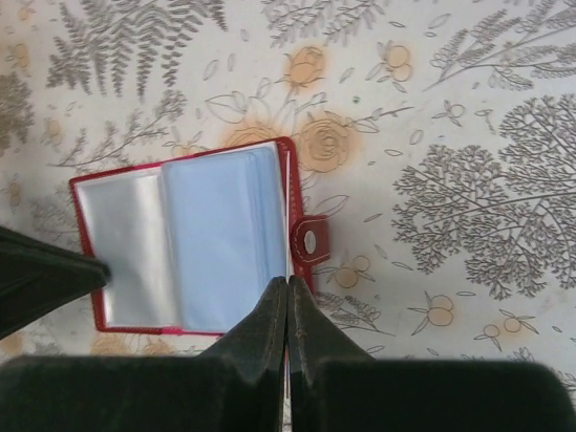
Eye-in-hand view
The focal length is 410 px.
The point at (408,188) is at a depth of 7.5 in.
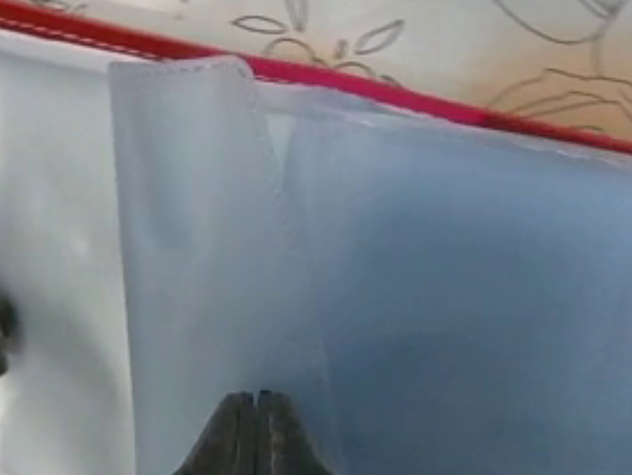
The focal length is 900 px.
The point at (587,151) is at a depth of 5.2 in.
